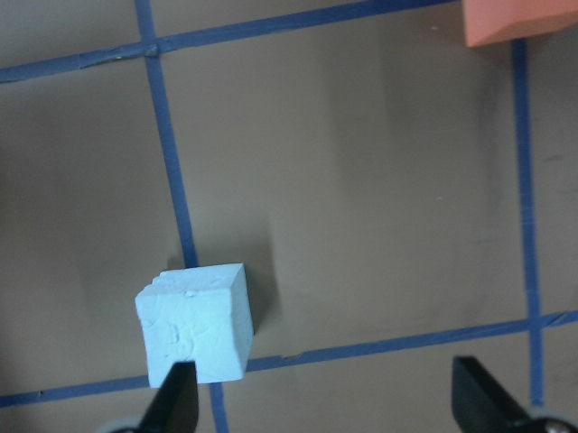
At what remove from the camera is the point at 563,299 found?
30.6 cm

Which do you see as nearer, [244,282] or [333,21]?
[333,21]

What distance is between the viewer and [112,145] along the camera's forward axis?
11.46 inches

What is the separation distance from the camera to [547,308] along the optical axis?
12.10 inches

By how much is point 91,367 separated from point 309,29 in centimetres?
29.4

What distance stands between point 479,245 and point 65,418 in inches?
13.49

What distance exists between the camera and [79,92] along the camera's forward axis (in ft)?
0.93

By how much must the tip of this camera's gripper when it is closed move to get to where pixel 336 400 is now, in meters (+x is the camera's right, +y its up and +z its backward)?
(0.023, -0.084, -0.163)

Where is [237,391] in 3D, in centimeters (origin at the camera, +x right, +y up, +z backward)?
(-4.1, -13.4, -32.3)

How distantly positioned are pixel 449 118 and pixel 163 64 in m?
0.20

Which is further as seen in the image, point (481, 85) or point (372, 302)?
point (372, 302)

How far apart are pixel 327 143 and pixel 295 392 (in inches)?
7.47

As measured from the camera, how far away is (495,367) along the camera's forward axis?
12.44 inches

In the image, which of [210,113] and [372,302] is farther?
[372,302]

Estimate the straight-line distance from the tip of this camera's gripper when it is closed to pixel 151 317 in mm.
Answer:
134

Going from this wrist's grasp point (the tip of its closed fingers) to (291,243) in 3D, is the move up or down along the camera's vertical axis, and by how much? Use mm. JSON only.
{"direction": "up", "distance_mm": 38}

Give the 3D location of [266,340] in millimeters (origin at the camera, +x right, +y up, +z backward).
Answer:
(-18, -93, -316)

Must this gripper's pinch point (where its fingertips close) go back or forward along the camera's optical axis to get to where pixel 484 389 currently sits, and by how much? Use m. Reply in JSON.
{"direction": "back", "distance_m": 0.040}

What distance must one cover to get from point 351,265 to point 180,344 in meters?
0.13

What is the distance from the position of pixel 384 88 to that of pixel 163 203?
6.78 inches

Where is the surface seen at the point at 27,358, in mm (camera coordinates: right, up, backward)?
(-202, -109, -321)

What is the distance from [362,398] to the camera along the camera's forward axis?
0.32 metres

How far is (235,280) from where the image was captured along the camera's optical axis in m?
0.27

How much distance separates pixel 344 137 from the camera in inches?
11.34

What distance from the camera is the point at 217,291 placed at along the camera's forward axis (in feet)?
0.83
